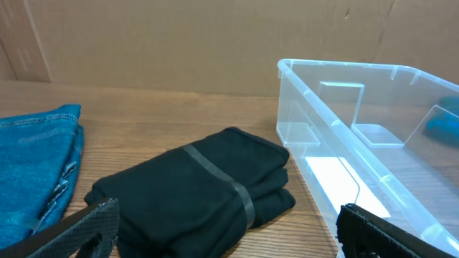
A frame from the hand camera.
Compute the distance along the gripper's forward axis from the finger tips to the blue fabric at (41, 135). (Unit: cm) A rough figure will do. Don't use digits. Twenty-two centimetres.
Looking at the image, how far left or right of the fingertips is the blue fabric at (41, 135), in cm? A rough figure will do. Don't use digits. Twenty-seven centimetres left.
